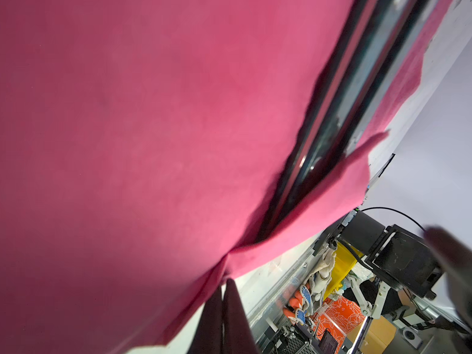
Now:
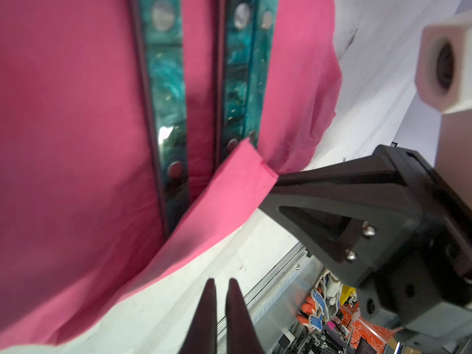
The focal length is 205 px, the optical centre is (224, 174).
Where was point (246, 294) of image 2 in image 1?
[268, 290]
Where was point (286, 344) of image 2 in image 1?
[271, 335]
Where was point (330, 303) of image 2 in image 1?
[315, 298]
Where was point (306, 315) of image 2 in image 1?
[293, 309]
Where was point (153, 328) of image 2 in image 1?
hidden
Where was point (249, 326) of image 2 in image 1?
on the gripper
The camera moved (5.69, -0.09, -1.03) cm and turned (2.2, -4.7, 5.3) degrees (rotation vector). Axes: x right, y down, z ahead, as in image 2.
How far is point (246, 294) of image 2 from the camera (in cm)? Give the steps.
Same point in image 1: (268, 290)
Lens distortion: small, but non-square pixels can throw off triangulation
Depth by eye ≈ 23.8 cm
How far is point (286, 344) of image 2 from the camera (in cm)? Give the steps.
Same point in image 1: (271, 335)
Lens distortion: small, but non-square pixels can throw off triangulation
Depth by eye ≈ 64.5 cm
